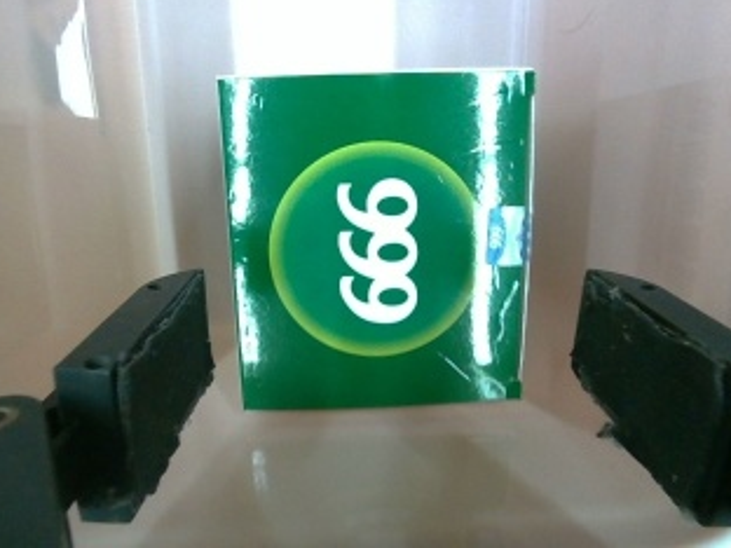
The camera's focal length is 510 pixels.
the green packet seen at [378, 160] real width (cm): 7
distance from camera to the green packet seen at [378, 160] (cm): 12
